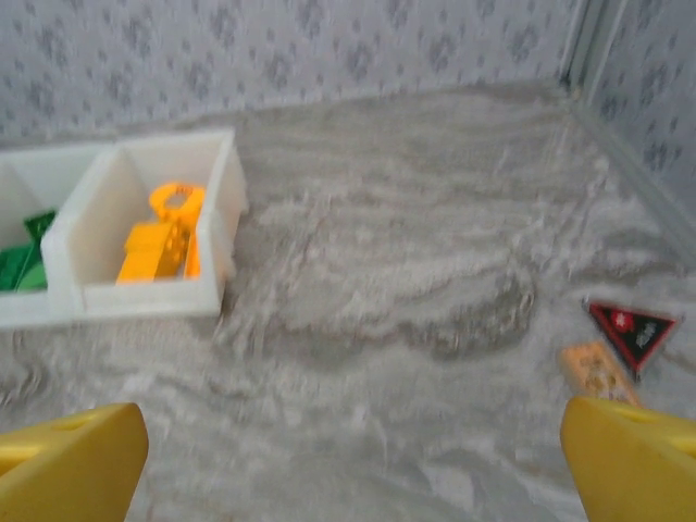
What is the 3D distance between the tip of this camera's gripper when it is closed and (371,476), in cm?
19.5

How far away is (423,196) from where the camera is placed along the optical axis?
43.7cm

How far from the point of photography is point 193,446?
284 millimetres

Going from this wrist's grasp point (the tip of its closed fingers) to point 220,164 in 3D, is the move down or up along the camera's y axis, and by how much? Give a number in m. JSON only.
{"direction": "up", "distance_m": 0.120}

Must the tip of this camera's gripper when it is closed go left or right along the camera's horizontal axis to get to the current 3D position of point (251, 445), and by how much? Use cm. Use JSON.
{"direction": "left", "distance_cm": 6.6}

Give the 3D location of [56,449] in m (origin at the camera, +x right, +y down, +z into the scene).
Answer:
(-0.048, 0.031, 0.069)

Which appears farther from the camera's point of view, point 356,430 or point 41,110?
point 41,110

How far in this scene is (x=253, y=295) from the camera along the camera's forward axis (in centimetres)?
36.8

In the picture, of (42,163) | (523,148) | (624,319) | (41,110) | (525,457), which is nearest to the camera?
(525,457)

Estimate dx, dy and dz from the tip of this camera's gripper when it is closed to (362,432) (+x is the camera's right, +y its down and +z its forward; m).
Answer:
(0.008, 0.078, 0.187)

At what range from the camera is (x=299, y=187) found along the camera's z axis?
465 millimetres

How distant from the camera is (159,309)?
33.2 cm

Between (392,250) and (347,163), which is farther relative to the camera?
(347,163)

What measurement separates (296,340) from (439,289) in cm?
12.5

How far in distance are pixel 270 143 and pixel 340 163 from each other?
107 millimetres

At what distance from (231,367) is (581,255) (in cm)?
30.7

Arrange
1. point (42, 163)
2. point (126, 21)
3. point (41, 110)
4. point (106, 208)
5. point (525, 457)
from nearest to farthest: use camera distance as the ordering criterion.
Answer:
1. point (525, 457)
2. point (106, 208)
3. point (42, 163)
4. point (126, 21)
5. point (41, 110)

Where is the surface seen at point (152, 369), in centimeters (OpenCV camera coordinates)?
(-15.2, 8.3, 32.7)

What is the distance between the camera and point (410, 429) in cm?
27.9

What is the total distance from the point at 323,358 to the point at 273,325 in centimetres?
5.3

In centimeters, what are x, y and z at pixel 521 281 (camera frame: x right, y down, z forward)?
(14.3, 1.6, 35.3)

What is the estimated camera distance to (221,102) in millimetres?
624

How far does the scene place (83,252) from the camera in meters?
0.33

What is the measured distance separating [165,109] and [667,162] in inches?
25.80

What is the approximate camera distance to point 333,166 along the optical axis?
48.6cm

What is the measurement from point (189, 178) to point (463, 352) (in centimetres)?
31.6

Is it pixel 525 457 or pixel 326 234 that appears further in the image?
pixel 326 234
